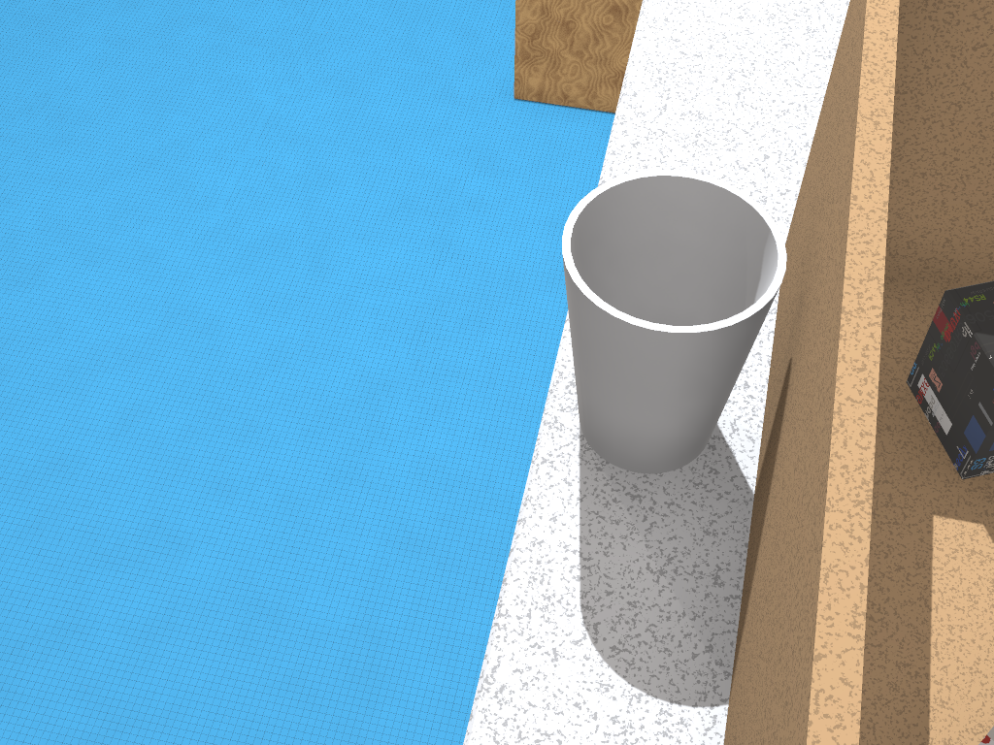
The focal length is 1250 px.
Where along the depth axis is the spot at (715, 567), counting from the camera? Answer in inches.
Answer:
19
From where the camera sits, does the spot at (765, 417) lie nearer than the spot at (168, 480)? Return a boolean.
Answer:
true
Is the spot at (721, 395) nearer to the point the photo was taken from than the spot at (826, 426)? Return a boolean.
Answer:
false
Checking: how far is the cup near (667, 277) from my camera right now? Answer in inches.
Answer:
19
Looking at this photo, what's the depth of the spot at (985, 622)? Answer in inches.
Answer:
18
